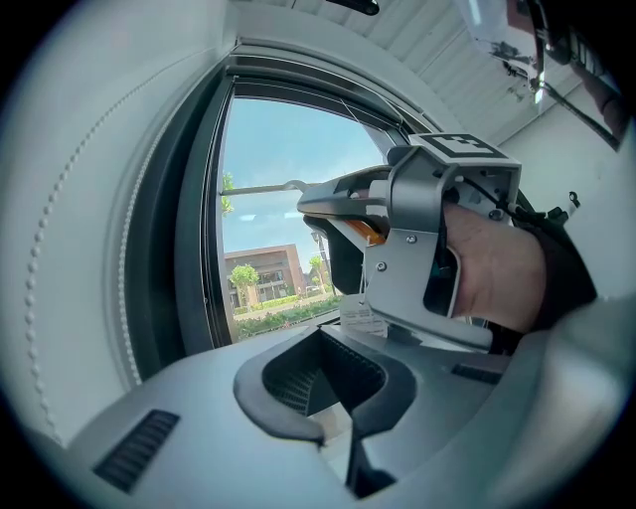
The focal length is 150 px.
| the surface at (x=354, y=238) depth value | 13.7 cm |
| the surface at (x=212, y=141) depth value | 17.8 cm |
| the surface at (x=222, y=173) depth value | 22.0 cm |
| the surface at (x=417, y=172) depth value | 8.4 cm |
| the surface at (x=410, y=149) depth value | 10.0 cm |
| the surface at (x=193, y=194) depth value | 14.1 cm |
